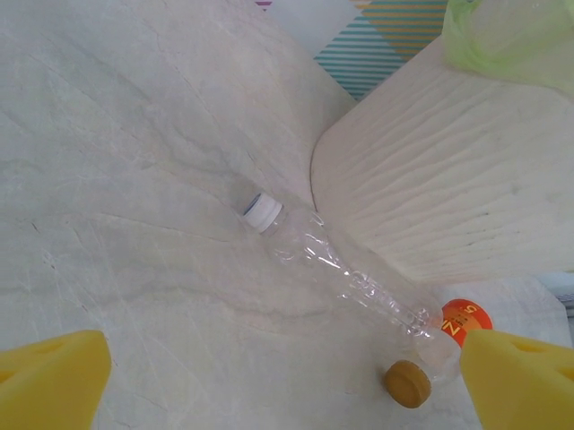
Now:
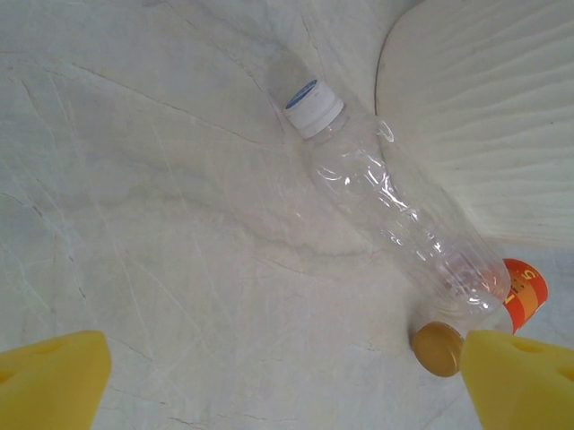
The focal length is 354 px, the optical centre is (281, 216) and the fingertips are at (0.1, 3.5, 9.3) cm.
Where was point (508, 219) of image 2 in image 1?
[423, 264]
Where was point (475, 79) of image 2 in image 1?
[369, 174]
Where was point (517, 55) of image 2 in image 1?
[387, 156]
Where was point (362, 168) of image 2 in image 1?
[308, 247]
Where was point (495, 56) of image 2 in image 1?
[376, 159]
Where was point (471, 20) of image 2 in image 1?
[358, 137]
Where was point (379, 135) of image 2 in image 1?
[312, 222]
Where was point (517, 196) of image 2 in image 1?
[419, 247]
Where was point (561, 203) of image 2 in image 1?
[446, 246]
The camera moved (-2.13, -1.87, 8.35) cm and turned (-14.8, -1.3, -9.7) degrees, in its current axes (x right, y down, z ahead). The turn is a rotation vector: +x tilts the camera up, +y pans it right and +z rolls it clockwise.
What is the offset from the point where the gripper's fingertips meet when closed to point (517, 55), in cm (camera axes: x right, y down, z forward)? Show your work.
Same point in image 1: (387, 156)
Lens distortion: small
Without the rotation = (387, 156) rotated by (14.8, 1.3, 9.7) degrees = (422, 77)
Shift in x = 422 - 517 = -95 px
Pixels from centre = 422 - 281 = 141 px
Depth = (focal length × move right - pixels from centre × move ahead) / shift = (354 × (-2.13) - 141 × 8.35) / (-95) = (-754.02 - 1177.35) / (-95) = -1931.37 / (-95) = 20.3 cm
Right of the camera ≈ 13.7 cm
Down from the camera ≈ -9.4 cm
From the fingertips = (right, down, depth) - fingertips = (13.7, -9.4, 20.3) - (0.1, 3.5, 9.3) = (13.6, -12.9, 11.0) cm
Would closing now pinch that exact spot? no
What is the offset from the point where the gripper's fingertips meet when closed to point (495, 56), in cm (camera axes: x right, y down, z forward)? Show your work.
Same point in image 1: (376, 159)
Lens distortion: small
Without the rotation = (376, 159) rotated by (14.8, 1.3, 9.7) degrees = (409, 78)
Shift in x = 409 - 495 = -86 px
Pixels from centre = 409 - 281 = 128 px
Depth = (focal length × move right - pixels from centre × move ahead) / shift = (354 × (-2.13) - 128 × 8.35) / (-86) = (-754.02 - 1068.8) / (-86) = -1822.82 / (-86) = 21.2 cm
Right of the camera ≈ 13.0 cm
Down from the camera ≈ -9.7 cm
From the fingertips = (right, down, depth) - fingertips = (13.0, -9.7, 21.2) - (0.1, 3.5, 9.3) = (12.9, -13.2, 11.9) cm
Would closing now pinch that exact spot? no
